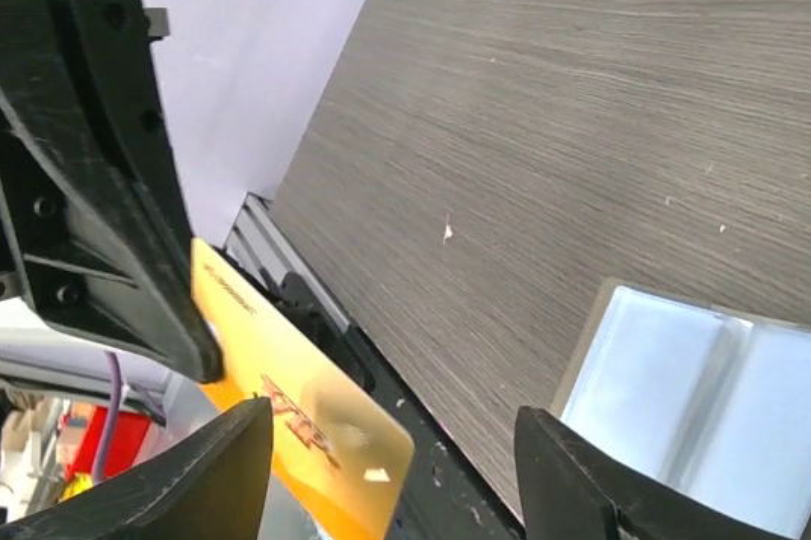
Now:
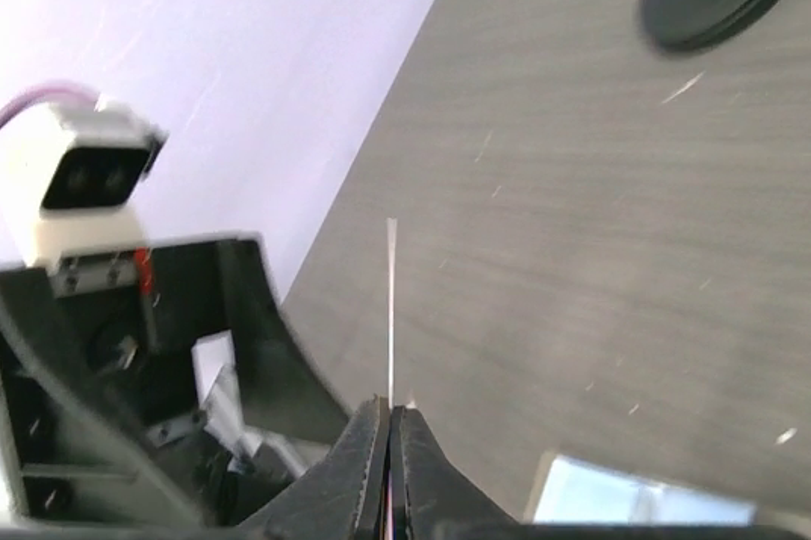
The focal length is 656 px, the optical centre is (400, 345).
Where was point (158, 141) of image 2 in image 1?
out of view
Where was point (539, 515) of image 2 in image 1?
[594, 350]
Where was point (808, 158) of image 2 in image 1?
out of view
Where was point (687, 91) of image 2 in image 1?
out of view
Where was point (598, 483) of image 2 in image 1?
[669, 314]
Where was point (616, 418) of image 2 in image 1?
[699, 237]
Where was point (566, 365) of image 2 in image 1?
[640, 175]
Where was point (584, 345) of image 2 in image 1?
[665, 149]
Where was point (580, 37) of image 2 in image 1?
out of view
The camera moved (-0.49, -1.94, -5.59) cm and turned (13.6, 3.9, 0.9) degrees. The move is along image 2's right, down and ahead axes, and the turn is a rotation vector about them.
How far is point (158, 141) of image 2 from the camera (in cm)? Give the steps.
Same point in image 1: out of view, so can't triangulate
Depth by eye ≈ 28.4 cm
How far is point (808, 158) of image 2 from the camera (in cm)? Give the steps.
Same point in image 1: out of view, so can't triangulate
Depth by eye ≈ 33.4 cm
